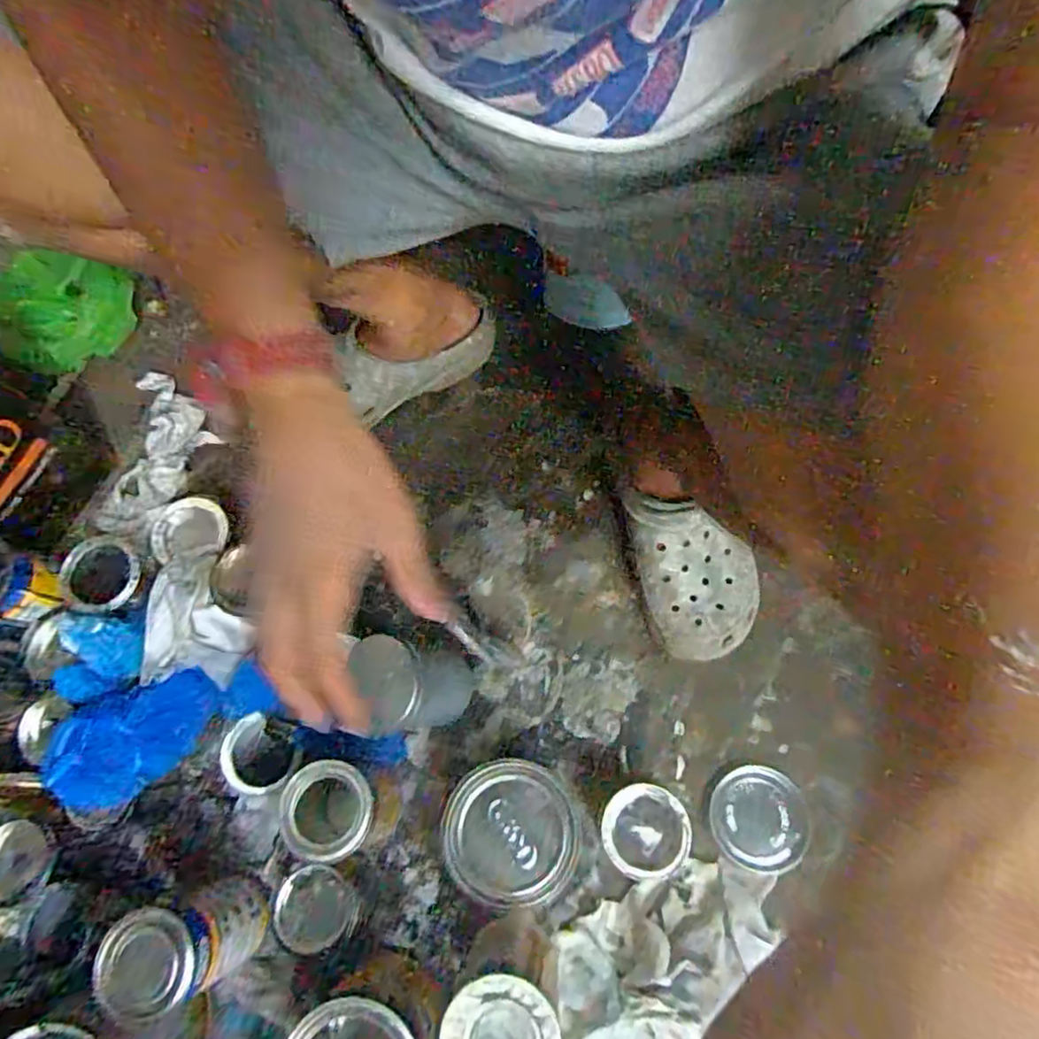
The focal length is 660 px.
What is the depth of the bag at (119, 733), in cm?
57.3
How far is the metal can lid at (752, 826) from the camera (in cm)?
61.3
